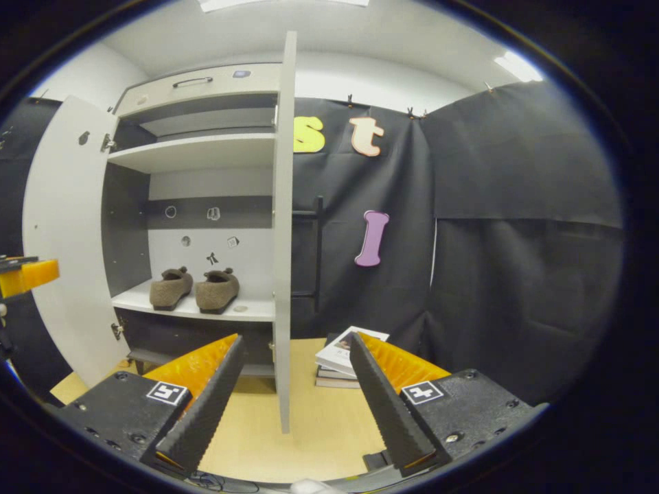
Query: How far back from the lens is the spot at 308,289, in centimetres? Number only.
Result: 99.3
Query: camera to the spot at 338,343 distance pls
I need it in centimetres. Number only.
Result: 70.4
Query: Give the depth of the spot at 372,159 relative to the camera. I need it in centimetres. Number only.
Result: 104.6
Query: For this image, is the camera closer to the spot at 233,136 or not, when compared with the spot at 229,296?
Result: yes
